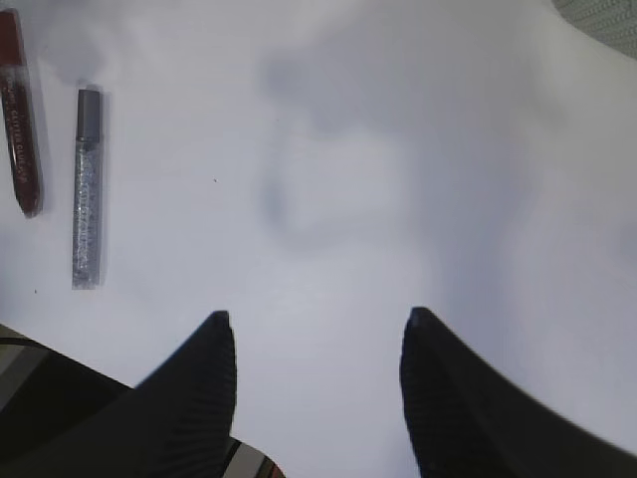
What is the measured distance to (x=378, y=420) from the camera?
0.34 m

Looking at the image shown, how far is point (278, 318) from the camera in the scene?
0.33 m

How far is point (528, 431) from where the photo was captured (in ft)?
0.23

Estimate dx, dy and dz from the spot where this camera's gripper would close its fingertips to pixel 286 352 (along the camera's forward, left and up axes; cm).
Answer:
(21.3, 2.2, -6.5)

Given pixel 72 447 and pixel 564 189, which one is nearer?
pixel 72 447

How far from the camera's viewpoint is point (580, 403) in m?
0.33

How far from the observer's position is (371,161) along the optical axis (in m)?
0.32

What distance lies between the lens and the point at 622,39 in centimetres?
27.8

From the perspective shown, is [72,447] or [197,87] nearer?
[72,447]

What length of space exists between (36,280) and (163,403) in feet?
1.01

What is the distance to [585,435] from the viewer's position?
0.224 feet

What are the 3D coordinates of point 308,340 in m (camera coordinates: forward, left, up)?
(0.332, 0.009, -0.082)

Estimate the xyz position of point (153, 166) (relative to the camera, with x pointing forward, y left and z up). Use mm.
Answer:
(323, 110, 35)

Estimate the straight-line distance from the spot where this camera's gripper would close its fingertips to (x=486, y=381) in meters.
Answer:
0.05

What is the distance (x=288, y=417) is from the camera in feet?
1.11

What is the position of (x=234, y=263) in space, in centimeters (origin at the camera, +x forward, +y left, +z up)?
(32.9, 5.8, -2.9)

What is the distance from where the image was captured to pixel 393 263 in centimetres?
32.3

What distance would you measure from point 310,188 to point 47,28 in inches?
7.77

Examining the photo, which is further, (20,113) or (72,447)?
(20,113)

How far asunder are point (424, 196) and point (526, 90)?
9.0 centimetres

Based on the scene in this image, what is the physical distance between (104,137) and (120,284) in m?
0.10

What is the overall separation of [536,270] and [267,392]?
0.20 meters

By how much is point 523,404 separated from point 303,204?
0.824 ft

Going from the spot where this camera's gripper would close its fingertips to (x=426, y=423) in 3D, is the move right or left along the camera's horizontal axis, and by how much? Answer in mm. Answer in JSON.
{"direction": "right", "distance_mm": 23}

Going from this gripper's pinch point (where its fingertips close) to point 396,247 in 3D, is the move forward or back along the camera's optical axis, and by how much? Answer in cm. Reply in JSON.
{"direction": "forward", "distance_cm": 20.1}
